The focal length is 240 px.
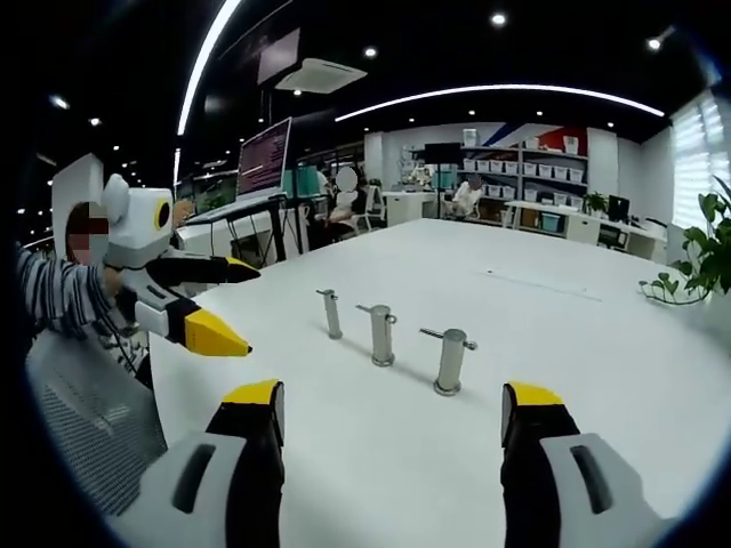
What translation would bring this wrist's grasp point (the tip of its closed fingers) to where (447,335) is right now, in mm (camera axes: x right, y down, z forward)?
(50, -16, 64)

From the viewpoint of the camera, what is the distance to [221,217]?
1.567 ft

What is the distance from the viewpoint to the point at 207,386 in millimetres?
201

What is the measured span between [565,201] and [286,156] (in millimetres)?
5097

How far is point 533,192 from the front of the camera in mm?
4045

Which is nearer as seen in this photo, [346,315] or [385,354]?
[385,354]

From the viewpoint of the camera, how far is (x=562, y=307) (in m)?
0.32

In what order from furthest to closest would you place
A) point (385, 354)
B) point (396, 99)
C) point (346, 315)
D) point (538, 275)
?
point (396, 99)
point (538, 275)
point (346, 315)
point (385, 354)

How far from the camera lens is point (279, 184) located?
0.62 m

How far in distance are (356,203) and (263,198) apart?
7.229 ft

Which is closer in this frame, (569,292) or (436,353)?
(436,353)

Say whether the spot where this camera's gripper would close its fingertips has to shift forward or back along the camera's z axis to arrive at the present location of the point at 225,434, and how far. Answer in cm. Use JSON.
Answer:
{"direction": "back", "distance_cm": 4.8}

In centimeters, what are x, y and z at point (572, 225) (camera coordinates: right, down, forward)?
(213.3, -59.5, 201.4)

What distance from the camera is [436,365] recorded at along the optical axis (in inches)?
9.53

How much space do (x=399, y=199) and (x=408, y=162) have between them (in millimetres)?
2840

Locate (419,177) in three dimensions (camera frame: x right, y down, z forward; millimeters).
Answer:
(766, -2014, 4461)

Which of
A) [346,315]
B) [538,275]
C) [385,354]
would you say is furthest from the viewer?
[538,275]

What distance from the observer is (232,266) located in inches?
9.76

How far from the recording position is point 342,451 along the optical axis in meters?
0.15

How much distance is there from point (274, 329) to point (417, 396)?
0.727ft

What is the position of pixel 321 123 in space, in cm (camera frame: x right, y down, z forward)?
(-46.5, -120.9, 156.0)

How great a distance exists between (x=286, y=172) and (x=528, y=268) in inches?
73.61

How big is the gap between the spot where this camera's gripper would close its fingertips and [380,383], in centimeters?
10.7

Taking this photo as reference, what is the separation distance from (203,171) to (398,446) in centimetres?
603.7

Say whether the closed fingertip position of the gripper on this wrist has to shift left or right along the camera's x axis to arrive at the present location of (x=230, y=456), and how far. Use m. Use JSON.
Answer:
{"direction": "left", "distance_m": 0.066}

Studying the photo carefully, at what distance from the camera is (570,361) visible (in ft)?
0.69

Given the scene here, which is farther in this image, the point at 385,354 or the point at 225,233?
the point at 225,233
